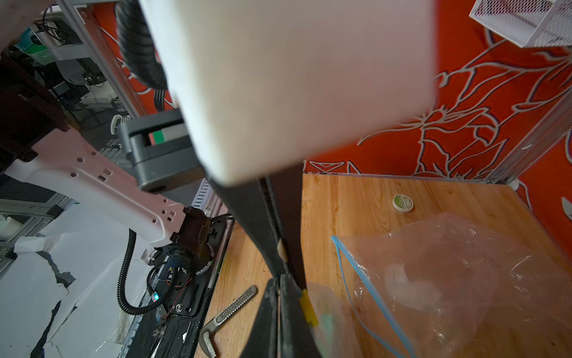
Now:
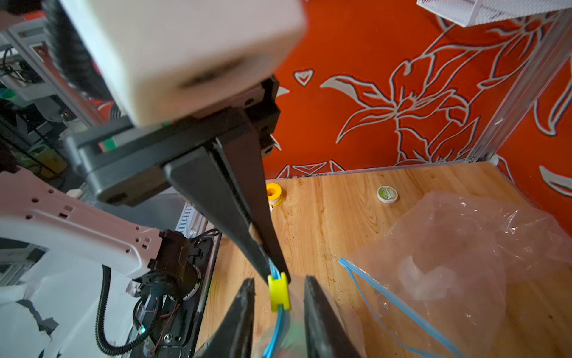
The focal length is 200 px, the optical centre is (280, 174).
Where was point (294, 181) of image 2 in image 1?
[310, 176]
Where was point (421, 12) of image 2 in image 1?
[470, 25]
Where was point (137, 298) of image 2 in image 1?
[150, 266]
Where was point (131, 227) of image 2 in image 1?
[159, 199]
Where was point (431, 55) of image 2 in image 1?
[471, 69]
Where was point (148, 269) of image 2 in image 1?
[170, 241]
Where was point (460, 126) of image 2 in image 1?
[485, 145]
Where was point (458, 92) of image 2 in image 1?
[491, 111]
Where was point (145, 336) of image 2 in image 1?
[160, 303]
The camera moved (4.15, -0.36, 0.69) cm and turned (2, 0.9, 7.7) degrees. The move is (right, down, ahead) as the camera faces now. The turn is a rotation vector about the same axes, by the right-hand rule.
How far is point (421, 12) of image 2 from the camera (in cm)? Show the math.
Same point in image 1: (470, 25)
Lens distortion: small, but non-square pixels can throw off triangulation
Depth ≈ 36.8 cm
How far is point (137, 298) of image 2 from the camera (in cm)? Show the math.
Same point in image 1: (150, 266)
Lens distortion: small, but non-square pixels can throw off triangulation
Depth ≈ 43.7 cm
